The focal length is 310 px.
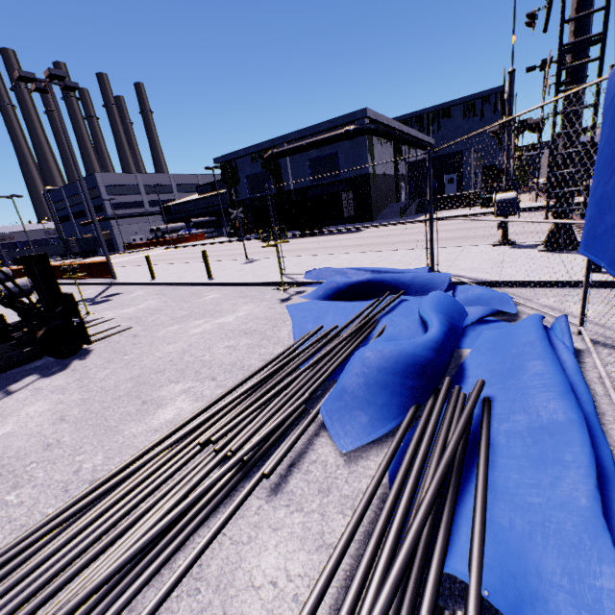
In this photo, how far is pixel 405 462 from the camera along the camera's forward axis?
2.50 metres

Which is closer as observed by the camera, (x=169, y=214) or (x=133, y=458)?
(x=133, y=458)

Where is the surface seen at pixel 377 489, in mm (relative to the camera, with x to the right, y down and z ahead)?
(527, 1378, 2326)

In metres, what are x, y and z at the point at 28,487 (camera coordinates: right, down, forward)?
(-2.82, 1.82, 3.11)

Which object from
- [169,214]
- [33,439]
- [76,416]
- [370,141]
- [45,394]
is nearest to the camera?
[33,439]

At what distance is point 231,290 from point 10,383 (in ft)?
20.0

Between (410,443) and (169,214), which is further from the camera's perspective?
(169,214)

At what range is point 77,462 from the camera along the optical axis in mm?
3355

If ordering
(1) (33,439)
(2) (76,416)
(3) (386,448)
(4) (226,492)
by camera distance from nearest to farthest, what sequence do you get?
(4) (226,492), (3) (386,448), (1) (33,439), (2) (76,416)

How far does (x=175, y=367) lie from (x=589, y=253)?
595 centimetres

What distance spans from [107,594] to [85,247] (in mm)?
68556

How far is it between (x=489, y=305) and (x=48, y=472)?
261 inches

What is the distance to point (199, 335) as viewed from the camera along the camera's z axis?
265 inches

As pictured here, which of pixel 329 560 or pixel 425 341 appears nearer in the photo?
pixel 329 560

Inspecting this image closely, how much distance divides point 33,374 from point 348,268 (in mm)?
7790

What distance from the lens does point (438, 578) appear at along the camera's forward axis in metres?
1.71

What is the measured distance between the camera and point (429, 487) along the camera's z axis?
2.12m

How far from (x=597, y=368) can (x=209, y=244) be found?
138 feet

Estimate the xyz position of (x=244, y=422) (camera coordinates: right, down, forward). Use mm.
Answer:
(-679, 1238, 3316)

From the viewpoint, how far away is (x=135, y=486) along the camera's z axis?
110 inches

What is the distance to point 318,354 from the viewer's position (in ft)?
15.9

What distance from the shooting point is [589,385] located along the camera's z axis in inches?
131

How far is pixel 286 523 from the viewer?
2346mm
